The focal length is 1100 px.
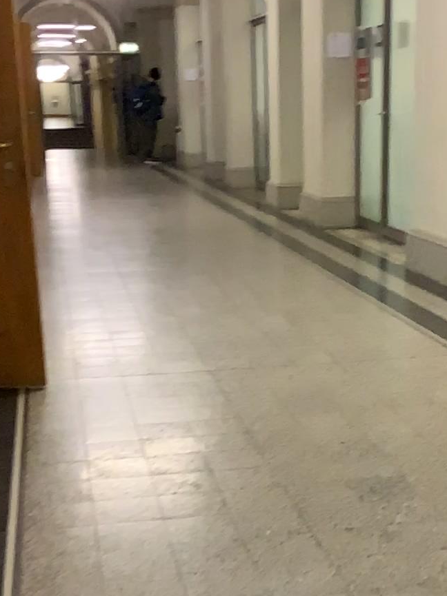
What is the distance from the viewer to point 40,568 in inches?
113

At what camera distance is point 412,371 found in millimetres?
4751

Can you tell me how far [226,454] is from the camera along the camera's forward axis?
3.73 meters

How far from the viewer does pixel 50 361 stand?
16.4ft

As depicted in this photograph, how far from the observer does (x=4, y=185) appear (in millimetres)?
4617

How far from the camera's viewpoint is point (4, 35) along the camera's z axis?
14.9 ft

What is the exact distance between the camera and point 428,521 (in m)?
3.09

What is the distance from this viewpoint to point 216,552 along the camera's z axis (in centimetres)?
292

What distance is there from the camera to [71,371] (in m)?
4.83
